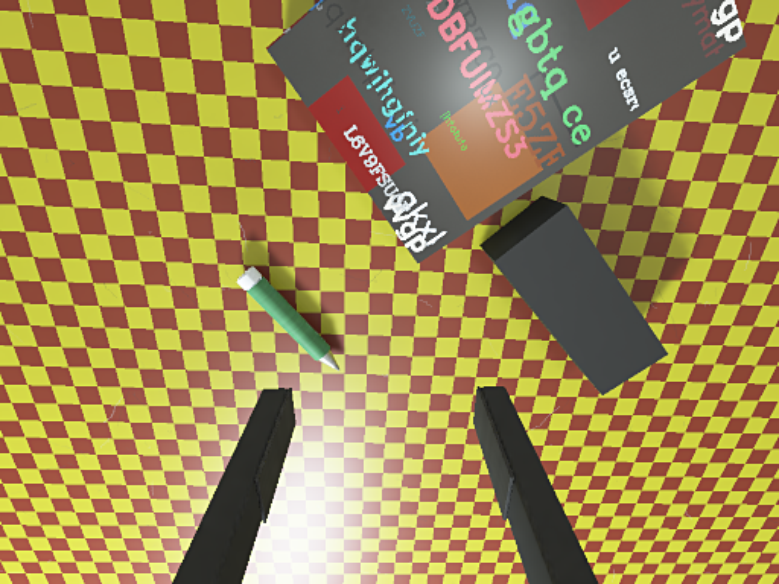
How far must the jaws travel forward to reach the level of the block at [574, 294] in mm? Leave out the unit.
74

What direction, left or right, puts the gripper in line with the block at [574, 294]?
right

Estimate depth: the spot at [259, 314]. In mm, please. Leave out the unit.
242

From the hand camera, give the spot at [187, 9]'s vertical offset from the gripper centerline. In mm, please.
up 148

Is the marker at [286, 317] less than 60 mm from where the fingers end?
No.

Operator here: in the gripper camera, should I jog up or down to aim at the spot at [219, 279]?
up

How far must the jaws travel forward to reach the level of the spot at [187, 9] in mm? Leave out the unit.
104

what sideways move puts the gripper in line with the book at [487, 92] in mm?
right 47

